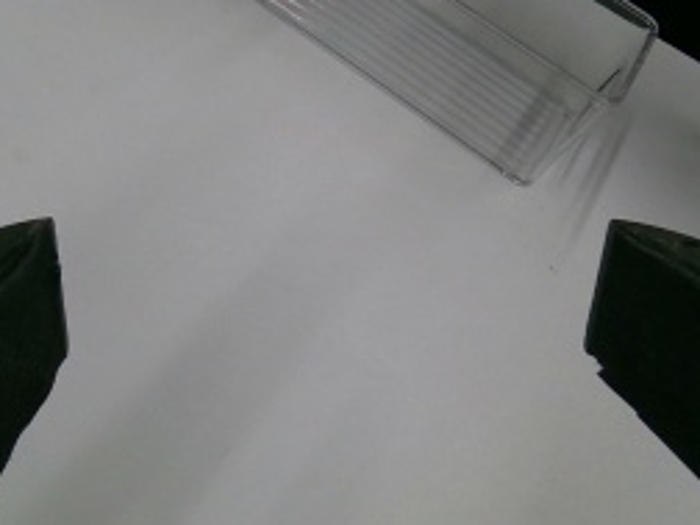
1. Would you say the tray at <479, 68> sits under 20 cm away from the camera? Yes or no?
no
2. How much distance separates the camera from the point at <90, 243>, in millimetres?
The camera is 253 mm from the point at <90, 243>.
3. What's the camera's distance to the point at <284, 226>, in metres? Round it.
Looks like 0.29 m.
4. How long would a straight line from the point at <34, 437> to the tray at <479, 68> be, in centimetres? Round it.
Approximately 34 cm.
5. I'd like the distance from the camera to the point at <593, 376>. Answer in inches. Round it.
It's 12 in away.
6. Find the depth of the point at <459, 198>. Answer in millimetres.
Roughly 342 mm from the viewpoint.
